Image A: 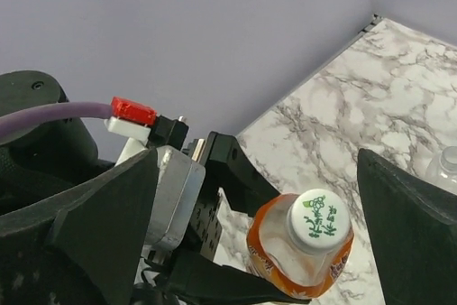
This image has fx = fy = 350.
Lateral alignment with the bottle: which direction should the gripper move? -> right
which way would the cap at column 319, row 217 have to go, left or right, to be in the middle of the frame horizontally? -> left
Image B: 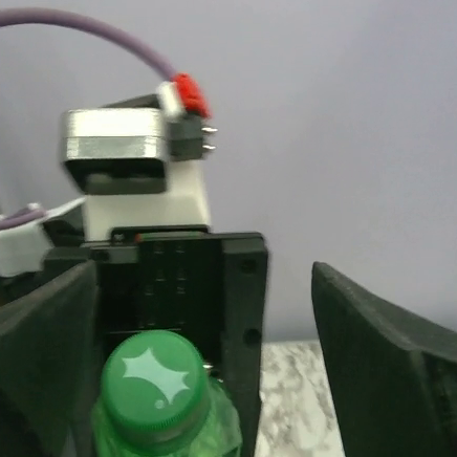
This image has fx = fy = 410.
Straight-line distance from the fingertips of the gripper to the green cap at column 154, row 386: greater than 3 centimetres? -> yes
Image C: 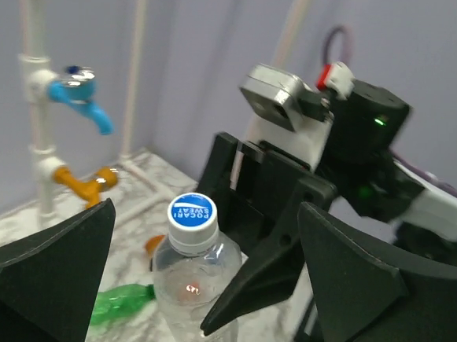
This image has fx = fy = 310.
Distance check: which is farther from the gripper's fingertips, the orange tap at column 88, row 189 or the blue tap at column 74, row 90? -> the orange tap
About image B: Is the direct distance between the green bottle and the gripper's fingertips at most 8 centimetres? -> yes
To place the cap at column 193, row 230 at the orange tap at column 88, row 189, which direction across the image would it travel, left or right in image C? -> left
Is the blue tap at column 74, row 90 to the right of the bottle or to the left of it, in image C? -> left
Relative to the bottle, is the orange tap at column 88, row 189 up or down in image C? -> up
